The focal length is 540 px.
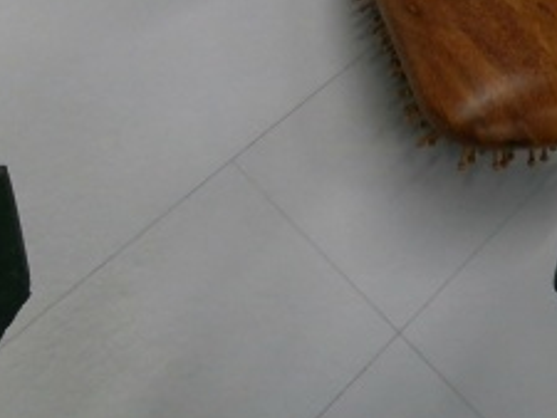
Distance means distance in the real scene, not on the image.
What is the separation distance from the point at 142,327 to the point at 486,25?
0.160 m

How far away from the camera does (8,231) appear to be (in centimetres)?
8.3

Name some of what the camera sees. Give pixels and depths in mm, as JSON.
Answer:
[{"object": "hairbrush", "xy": [503, 30], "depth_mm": 188}]

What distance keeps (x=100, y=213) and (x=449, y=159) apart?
0.143 metres

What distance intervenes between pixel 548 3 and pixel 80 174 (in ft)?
0.598

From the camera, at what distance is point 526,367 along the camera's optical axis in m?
0.201

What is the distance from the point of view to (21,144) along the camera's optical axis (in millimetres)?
208

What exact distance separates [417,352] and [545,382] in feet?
0.163

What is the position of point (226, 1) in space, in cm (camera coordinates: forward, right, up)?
(24.1, -2.3, 9.2)

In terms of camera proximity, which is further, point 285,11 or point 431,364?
point 285,11

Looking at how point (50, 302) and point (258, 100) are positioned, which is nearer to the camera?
point (50, 302)

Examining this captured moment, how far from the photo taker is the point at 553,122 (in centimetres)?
18.0

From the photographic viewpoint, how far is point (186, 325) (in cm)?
19.2

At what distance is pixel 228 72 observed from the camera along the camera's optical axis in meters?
0.229

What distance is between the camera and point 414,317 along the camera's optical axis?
0.666ft

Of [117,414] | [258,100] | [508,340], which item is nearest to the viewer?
[117,414]

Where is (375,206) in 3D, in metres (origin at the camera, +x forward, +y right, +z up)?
(0.217, 0.038, 0.001)

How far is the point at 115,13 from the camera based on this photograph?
233mm
